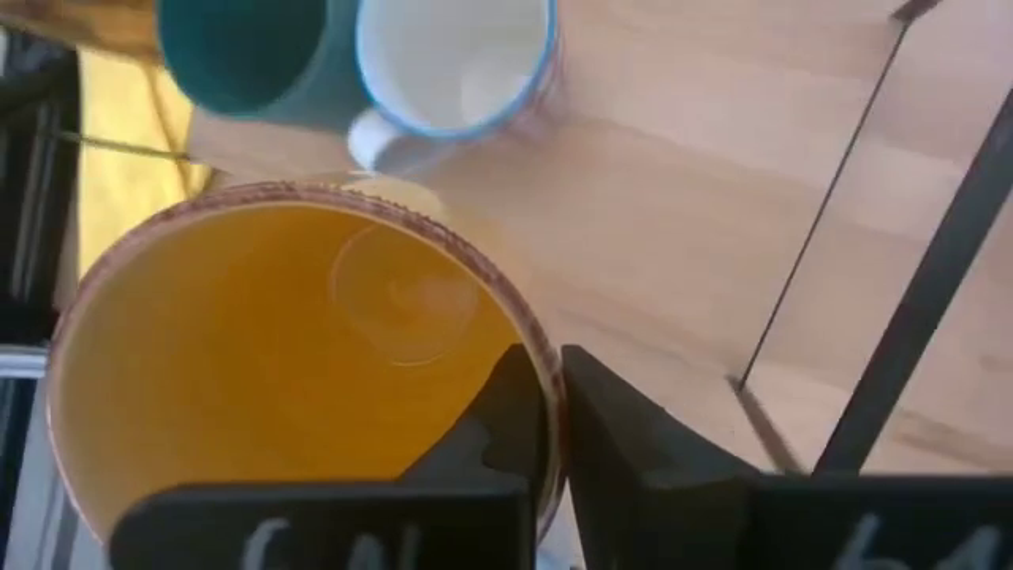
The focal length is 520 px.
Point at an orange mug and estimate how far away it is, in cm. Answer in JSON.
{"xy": [299, 382], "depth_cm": 14.4}
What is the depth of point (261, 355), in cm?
13.7
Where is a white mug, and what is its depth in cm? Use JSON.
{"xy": [456, 62], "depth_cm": 21.2}
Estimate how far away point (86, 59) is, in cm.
43.5
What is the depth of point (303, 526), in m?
0.035
